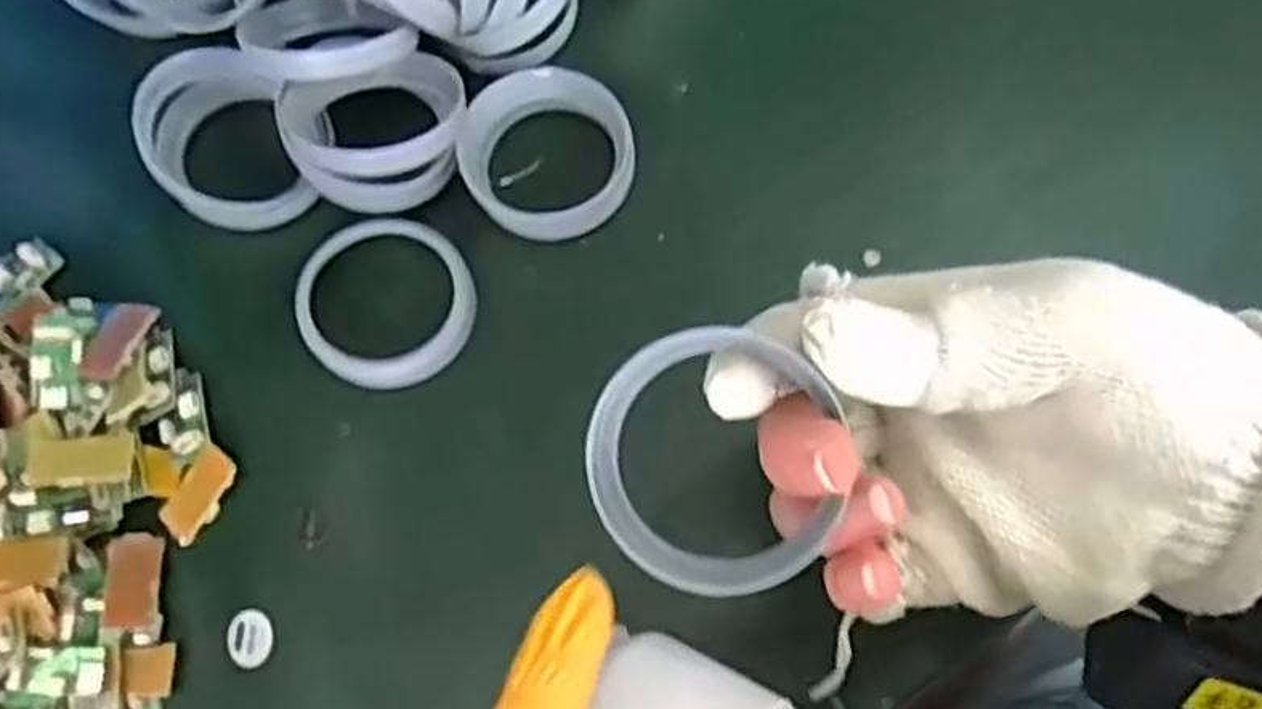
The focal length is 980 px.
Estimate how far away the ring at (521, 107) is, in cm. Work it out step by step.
Endpoints: (456, 154), (635, 154)
Real size ~ 6.4 cm
Size in the image = 635 - 456 = 179 px
Distance from the camera = focal length * real size / size in the image = 980 * 6.4 / 179 = 35.0 cm
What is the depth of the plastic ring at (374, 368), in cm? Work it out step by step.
Endpoints: (293, 304), (478, 304)
Real size ~ 6.3 cm
Size in the image = 478 - 293 = 185 px
Distance from the camera = focal length * real size / size in the image = 980 * 6.3 / 185 = 33.4 cm
